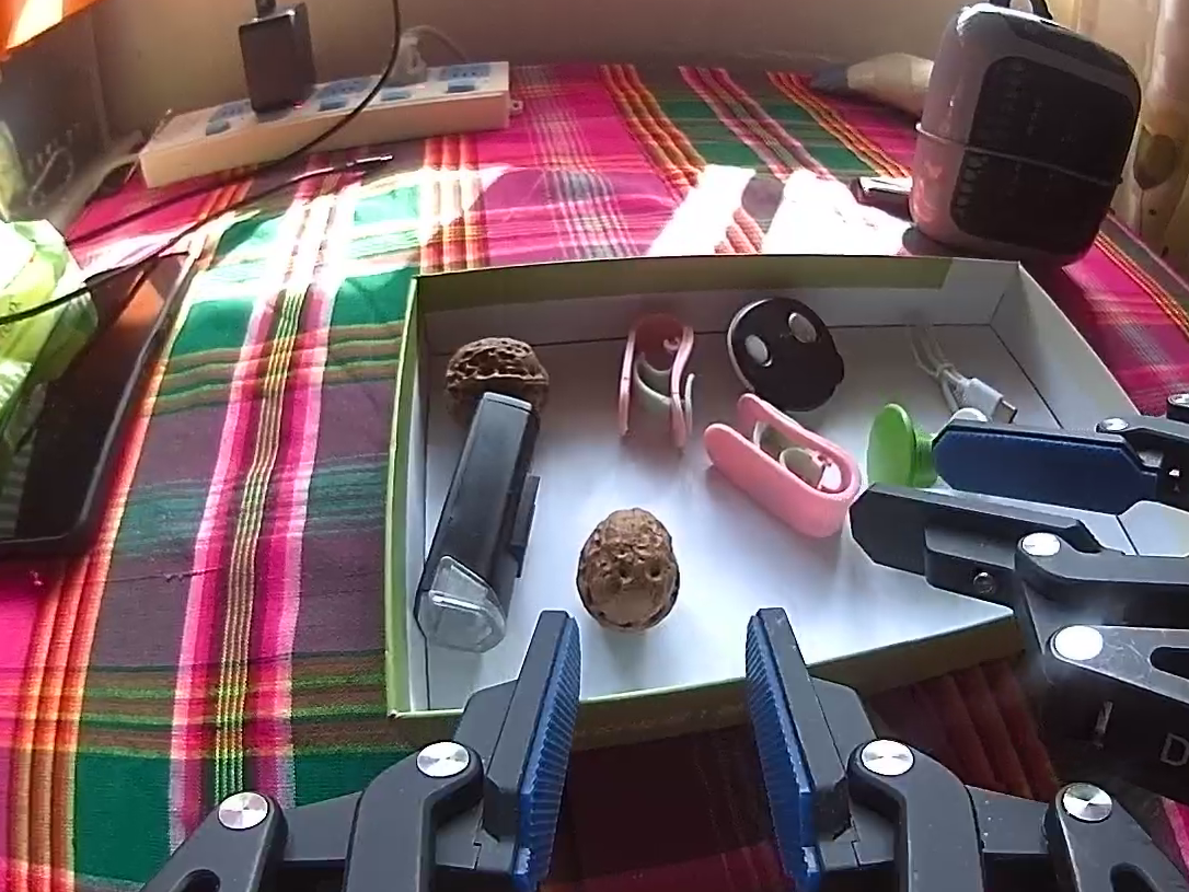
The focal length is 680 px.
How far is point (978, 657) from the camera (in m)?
0.160
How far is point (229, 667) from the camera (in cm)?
15.0
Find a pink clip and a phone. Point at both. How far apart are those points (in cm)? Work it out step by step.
Pink clip: at (804, 477), depth ≈ 19.6 cm
Phone: at (87, 428), depth ≈ 18.5 cm
Difference in the image plane ≈ 25.8 cm
Depth difference = 19.6 - 18.5 = 1.1 cm
Distance = √(difference in the image plane² + depth difference²) = √(25.8² + 1.1²) = 25.8 cm
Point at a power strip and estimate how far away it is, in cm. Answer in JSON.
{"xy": [457, 96], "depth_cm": 34.9}
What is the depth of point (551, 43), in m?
0.474
